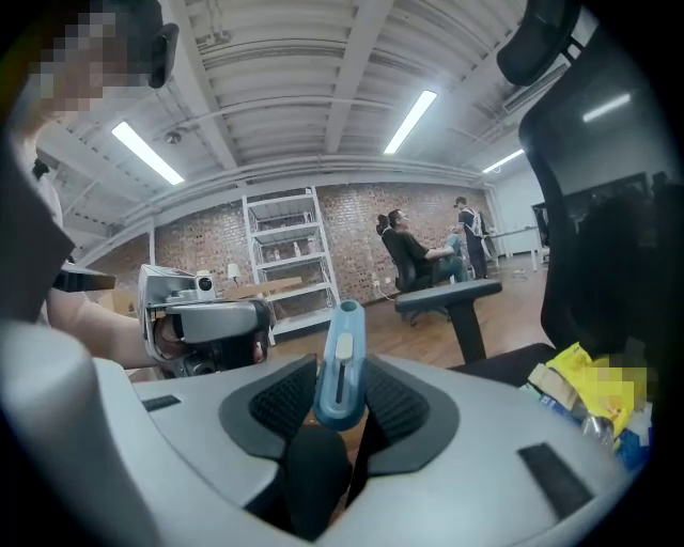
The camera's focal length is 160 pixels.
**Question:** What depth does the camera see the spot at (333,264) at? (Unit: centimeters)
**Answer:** 279.1 centimeters

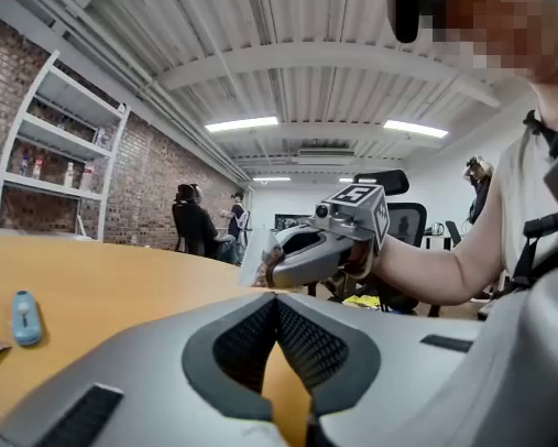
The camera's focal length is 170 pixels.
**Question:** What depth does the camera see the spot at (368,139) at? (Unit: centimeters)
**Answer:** 317.4 centimeters

